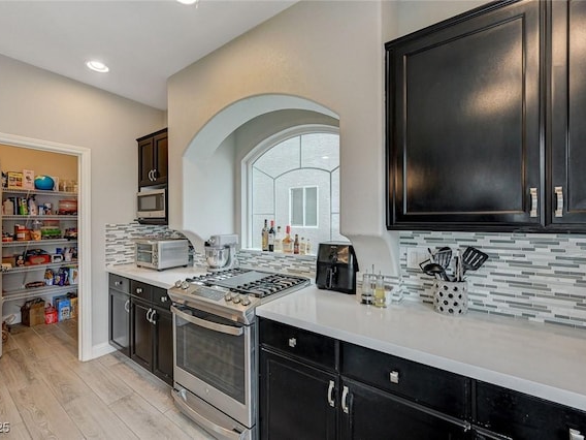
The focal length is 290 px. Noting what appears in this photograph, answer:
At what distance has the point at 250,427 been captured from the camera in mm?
1653

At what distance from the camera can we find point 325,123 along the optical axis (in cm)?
236

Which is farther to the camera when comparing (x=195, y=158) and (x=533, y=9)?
(x=195, y=158)

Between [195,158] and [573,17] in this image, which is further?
[195,158]

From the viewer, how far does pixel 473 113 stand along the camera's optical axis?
132 centimetres

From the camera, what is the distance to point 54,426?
190cm

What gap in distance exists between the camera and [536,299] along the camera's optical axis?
1431 mm

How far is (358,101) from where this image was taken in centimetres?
162

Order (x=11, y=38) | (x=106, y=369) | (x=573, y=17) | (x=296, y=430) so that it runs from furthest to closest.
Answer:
1. (x=106, y=369)
2. (x=11, y=38)
3. (x=296, y=430)
4. (x=573, y=17)

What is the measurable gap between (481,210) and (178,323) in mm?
2018

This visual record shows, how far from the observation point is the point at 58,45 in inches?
85.9

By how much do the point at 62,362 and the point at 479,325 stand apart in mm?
3555

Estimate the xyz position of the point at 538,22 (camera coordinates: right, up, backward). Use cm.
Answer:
(97, 79, -118)

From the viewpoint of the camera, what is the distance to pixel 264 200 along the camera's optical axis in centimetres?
292

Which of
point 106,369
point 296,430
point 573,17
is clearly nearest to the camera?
point 573,17

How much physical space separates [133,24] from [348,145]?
1.73 meters

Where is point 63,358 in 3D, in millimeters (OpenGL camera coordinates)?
(-2326, -1403, -2805)

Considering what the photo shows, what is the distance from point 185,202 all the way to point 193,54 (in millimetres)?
1266

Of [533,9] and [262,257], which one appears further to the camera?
[262,257]

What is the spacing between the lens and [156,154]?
9.84 ft

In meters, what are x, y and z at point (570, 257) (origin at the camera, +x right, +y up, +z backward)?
(1.26, -0.17, -1.36)

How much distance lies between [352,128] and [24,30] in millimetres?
2459

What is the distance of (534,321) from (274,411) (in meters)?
1.40
